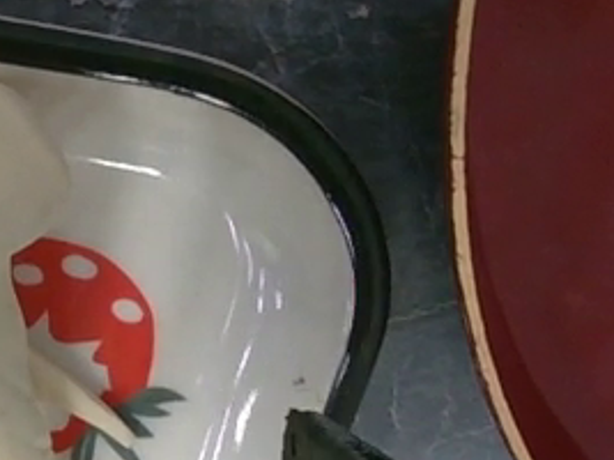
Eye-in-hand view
Input: How far away does the spot at pixel (x=162, y=224) sit from the point where this was shot?
Output: 0.169 m.
Input: How far away does the spot at pixel (x=603, y=146) sit from the point where this was shot?
Output: 0.180 m.
Input: How far away does the spot at pixel (x=123, y=159) sit from the point where this was shot?
Output: 0.163 m.
Input: How far away does the spot at pixel (x=456, y=106) sit from the point where this was shot?
Output: 0.148 m.
Input: How far away does the spot at pixel (x=157, y=348) sit from the point where this was shot?
Output: 0.180 m.
Input: How far away does the spot at pixel (x=336, y=274) sit from the point where this was shot?
Output: 0.174 m.
Input: How far apart, point to point, are the spot at pixel (x=456, y=106) and the spot at pixel (x=162, y=224)?
Output: 0.051 m.
Input: For this image, determine the depth of the spot at pixel (x=382, y=194).
Output: 0.181 m.
